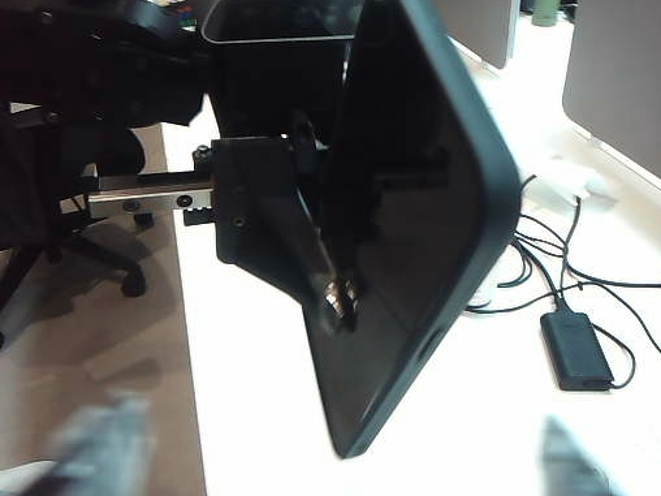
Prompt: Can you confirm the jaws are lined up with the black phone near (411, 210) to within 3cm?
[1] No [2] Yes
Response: [2]

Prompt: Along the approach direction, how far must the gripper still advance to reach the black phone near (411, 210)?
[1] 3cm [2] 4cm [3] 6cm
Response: [3]

